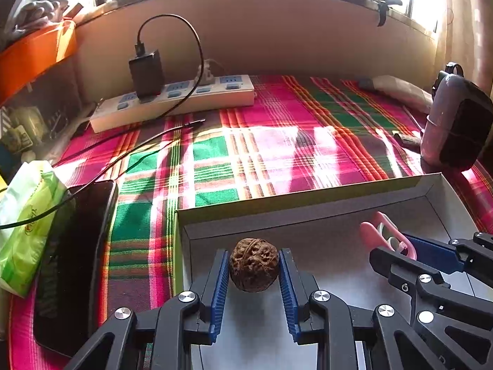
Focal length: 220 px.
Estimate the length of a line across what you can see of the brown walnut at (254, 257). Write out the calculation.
Real size ≈ 3.0 cm
Edge pixels: (254, 238), (254, 292)
Apparent size = 292 - 238 = 54 px
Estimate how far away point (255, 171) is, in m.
0.196
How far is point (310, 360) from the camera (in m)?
0.098
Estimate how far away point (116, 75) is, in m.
0.329
